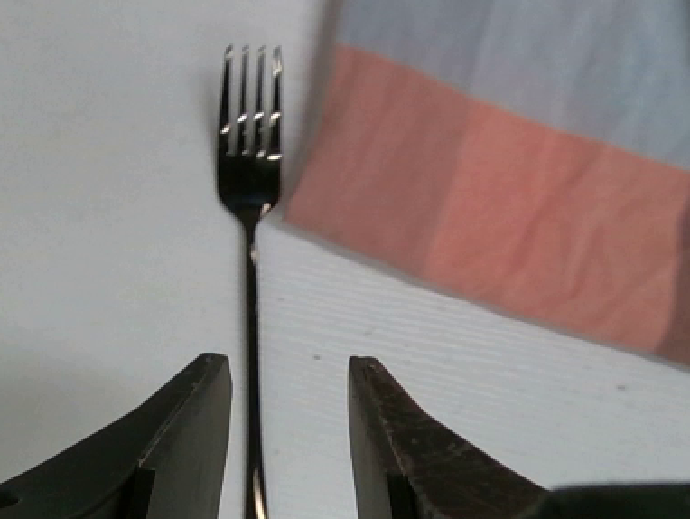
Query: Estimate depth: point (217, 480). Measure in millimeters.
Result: 135
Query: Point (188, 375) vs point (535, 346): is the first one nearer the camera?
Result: yes
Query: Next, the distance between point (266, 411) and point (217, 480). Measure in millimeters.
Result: 130
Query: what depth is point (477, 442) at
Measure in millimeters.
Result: 281
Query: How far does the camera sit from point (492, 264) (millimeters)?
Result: 272
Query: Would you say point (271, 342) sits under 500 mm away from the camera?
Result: yes
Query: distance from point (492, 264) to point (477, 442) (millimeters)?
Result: 71
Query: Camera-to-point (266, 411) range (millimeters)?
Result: 264
